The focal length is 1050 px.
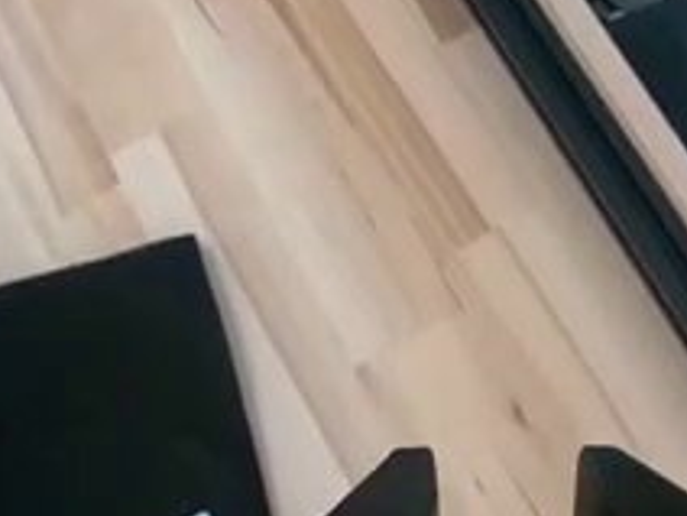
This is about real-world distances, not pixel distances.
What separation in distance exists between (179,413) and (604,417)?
0.500 ft

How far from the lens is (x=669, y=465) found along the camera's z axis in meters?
0.364

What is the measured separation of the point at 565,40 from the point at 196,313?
0.573 ft

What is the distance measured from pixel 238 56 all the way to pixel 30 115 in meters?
0.088

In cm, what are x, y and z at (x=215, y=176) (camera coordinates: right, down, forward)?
(-4.9, -3.1, 42.1)

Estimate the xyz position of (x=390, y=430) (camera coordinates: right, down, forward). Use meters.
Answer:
(0.018, 0.063, 0.383)

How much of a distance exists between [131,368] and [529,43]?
0.638ft

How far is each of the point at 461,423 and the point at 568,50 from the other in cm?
14.8

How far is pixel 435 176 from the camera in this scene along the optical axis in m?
0.407

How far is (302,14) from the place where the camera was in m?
0.435

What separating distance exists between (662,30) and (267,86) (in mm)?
461

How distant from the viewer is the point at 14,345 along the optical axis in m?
0.377

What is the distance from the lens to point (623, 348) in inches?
14.85

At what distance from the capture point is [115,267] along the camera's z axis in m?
0.397

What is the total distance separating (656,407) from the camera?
37.0 cm

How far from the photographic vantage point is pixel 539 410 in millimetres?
376

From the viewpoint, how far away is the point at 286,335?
0.398m

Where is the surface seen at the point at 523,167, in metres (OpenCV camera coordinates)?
(0.070, -0.035, 0.403)
